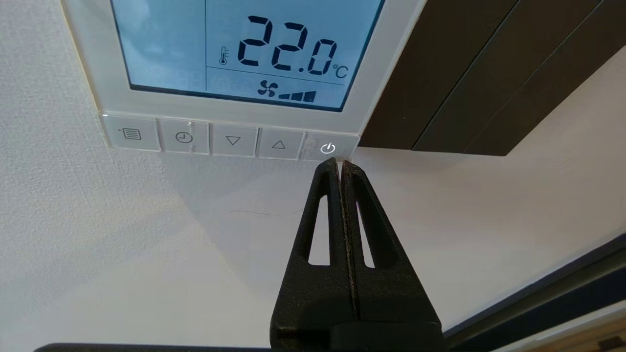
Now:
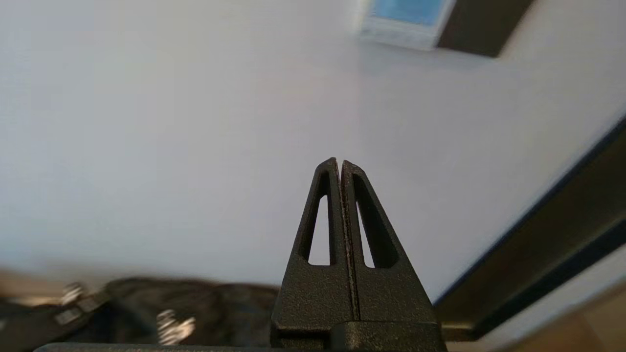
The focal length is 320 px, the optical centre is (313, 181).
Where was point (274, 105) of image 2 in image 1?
out of view
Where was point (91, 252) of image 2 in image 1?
out of view
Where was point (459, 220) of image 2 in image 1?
hidden
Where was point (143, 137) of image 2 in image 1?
out of view
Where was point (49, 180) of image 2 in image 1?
out of view
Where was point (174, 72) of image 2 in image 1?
out of view
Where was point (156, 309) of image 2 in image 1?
out of view
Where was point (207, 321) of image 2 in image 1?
out of view
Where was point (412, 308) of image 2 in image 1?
on the gripper
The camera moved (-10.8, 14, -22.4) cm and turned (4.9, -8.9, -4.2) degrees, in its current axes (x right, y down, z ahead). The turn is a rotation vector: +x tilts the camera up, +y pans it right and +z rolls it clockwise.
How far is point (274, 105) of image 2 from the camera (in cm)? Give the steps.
In image 1: out of view, so can't triangulate
Depth: about 40.5 cm
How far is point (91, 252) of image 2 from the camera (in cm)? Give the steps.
In image 1: out of view, so can't triangulate
Depth: about 63.6 cm
